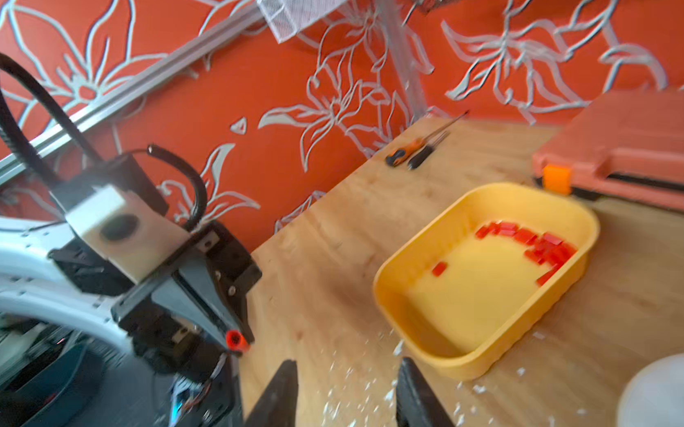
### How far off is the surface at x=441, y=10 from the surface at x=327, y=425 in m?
Roughly 0.788 metres in a straight line.

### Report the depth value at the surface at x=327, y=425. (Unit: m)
I'd say 0.333 metres.

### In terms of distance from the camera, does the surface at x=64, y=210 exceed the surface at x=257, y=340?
nope

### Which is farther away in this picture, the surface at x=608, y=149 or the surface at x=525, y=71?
The surface at x=525, y=71 is further away.

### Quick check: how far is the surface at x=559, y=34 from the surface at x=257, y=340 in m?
That's roughly 0.732 metres.

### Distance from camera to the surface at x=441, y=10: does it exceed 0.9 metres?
nope

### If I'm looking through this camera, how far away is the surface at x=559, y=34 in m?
It's about 0.470 metres away.

